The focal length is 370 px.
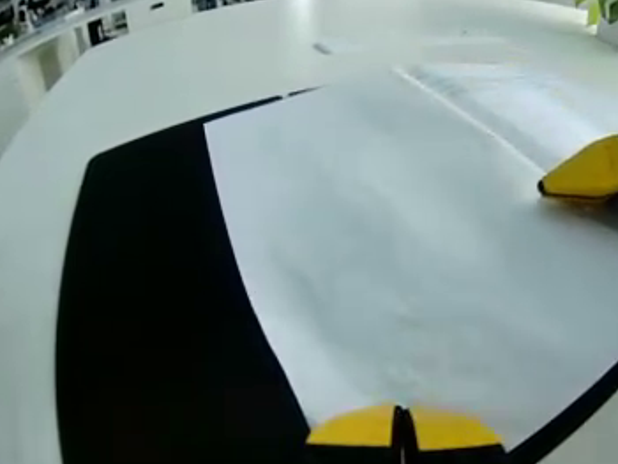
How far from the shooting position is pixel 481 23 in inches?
21.92

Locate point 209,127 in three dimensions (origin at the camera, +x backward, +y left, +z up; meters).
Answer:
(-0.290, 0.085, 0.083)

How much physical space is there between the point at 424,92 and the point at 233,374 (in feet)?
0.851

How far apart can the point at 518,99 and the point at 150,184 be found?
0.304 m

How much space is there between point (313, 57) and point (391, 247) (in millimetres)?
316

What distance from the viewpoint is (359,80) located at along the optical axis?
0.321m

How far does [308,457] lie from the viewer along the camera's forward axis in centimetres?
7.9

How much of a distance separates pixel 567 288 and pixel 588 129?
7.40 inches

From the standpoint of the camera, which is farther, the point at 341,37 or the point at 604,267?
the point at 341,37

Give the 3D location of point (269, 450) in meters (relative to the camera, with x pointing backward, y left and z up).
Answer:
(-0.114, 0.018, -0.075)

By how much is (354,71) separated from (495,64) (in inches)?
6.45

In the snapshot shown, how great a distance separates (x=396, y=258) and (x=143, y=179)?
0.611 feet

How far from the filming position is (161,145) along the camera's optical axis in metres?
0.281

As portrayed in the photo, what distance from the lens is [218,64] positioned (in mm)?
425

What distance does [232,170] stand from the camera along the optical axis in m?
0.240

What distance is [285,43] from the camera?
46.4 centimetres

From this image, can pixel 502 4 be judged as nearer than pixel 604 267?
No

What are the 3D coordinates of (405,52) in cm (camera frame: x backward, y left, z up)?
(-40.4, -10.6, 22.0)

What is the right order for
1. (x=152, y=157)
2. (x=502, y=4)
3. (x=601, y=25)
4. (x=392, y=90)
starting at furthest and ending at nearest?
1. (x=502, y=4)
2. (x=601, y=25)
3. (x=392, y=90)
4. (x=152, y=157)

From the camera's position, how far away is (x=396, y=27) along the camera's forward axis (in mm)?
511

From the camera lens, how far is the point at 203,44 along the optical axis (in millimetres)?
520

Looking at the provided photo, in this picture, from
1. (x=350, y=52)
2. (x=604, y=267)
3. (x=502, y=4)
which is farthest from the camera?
(x=502, y=4)

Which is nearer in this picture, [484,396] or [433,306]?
[484,396]
